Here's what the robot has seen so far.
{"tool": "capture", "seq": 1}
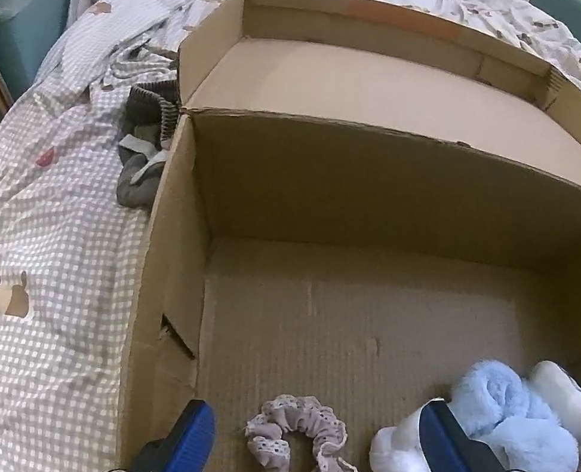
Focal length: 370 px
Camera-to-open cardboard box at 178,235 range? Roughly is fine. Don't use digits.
Six inches

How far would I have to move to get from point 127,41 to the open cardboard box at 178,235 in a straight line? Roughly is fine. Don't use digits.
Sixteen inches

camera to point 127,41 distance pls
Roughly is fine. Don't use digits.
Sixteen inches

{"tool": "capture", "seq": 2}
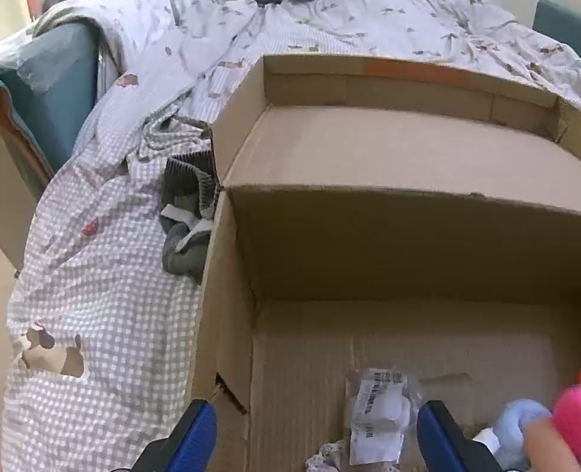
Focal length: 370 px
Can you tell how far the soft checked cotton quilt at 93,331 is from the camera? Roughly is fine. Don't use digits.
Ten inches

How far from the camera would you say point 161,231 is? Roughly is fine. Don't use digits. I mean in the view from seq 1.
Five inches

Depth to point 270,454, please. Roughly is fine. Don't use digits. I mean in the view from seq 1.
Six inches

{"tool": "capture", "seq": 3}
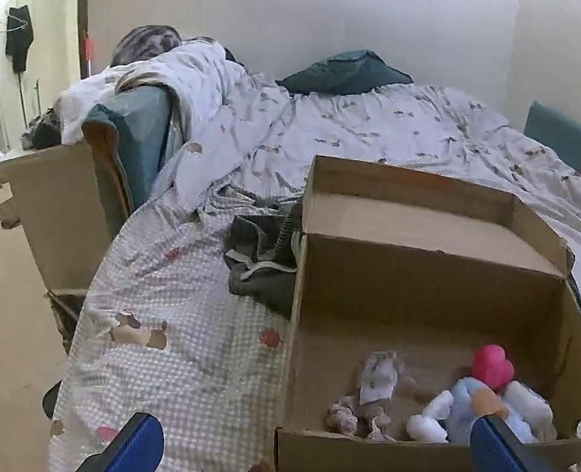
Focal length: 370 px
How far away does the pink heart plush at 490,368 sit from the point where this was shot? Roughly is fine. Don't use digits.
Eleven inches

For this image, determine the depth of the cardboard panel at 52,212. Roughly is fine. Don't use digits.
Thirty-one inches

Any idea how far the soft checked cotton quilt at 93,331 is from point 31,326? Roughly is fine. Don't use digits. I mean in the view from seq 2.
Three inches

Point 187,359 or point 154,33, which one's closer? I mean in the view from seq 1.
Point 187,359

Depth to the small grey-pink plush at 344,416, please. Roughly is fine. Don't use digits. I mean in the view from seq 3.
Eleven inches

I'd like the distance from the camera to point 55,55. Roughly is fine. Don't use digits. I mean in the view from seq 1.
Fourteen inches

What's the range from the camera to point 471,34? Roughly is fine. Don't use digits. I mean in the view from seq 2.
Thirty-seven inches

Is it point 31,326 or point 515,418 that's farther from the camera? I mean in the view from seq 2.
Point 31,326

